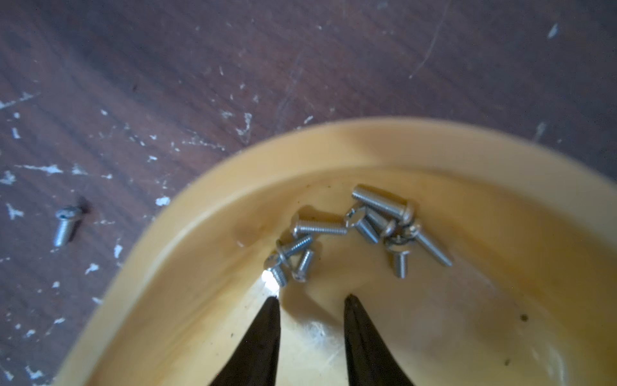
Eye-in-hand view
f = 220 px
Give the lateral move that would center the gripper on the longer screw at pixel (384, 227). 1.2 inches right
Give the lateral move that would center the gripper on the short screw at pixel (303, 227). 0.1 inches left
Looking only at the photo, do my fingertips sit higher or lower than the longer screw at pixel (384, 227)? Lower
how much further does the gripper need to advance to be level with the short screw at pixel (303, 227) About 0.5 inches
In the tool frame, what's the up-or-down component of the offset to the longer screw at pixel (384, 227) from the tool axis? 1.4 inches up
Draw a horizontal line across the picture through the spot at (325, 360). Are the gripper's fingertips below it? No
